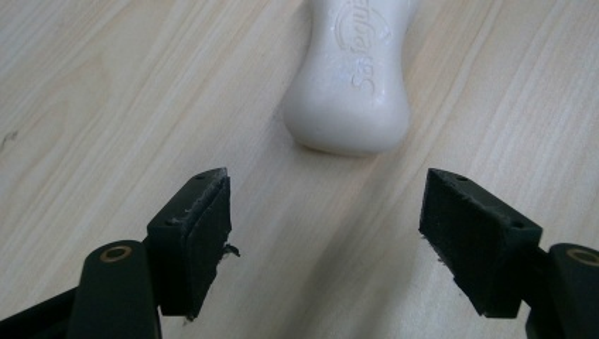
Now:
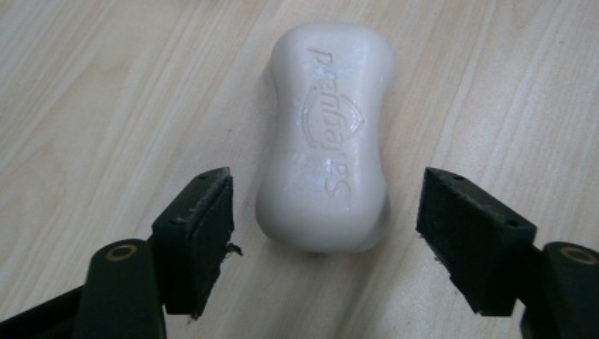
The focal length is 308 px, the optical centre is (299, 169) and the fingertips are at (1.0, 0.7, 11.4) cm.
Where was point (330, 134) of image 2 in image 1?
[359, 40]
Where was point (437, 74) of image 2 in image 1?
[457, 22]
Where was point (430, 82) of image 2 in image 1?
[450, 30]
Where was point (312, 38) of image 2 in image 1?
out of view
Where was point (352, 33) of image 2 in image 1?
out of view
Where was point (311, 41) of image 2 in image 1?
out of view
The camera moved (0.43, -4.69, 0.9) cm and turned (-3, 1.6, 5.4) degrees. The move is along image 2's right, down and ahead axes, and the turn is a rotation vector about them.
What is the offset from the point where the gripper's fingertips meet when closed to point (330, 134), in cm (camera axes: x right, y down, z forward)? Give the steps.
Same point in image 1: (359, 40)
Lens distortion: small
Without the rotation = (359, 40) rotated by (3, -1.6, -5.4) degrees = (338, 16)
Parallax in y = 16 - 134 = -118 px
Pixels from centre = 16 - 169 = -153 px
Depth = (focal length · move down - pixels from centre · move ahead) / parallax = (308 · (-4.69) - (-153) · 0.9) / (-118) = (-1444.52 - (-137.7)) / (-118) = -1306.82 / (-118) = 11.1 cm
Right of the camera = (x - centre x) · depth / focal length = (330 - 299) · 11.1 / 308 = 1.1 cm
Down from the camera = (y - centre y) · depth / focal length = (134 - 169) · 11.1 / 308 = -1.3 cm
Offset = (right, down, depth) - fingertips = (1.1, -1.3, 11.1) - (1.0, 0.7, 11.4) = (0.1, -2.0, -0.3) cm
Between the fingers? no
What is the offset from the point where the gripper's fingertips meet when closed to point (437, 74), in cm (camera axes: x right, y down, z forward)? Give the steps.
Same point in image 1: (457, 22)
Lens distortion: small
Without the rotation = (457, 22) rotated by (3, -1.6, -5.4) degrees = (435, -10)
Parallax in y = -10 - 74 = -84 px
Pixels from centre = -10 - 169 = -179 px
Depth = (focal length · move down - pixels from centre · move ahead) / parallax = (308 · (-4.69) - (-179) · 0.9) / (-84) = (-1444.52 - (-161.1)) / (-84) = -1283.42 / (-84) = 15.3 cm
Right of the camera = (x - centre x) · depth / focal length = (437 - 299) · 15.3 / 308 = 6.9 cm
Down from the camera = (y - centre y) · depth / focal length = (74 - 169) · 15.3 / 308 = -4.7 cm
Offset = (right, down, depth) - fingertips = (6.9, -4.7, 15.3) - (1.0, 0.7, 11.4) = (5.9, -5.4, 3.9) cm
Between the fingers? no
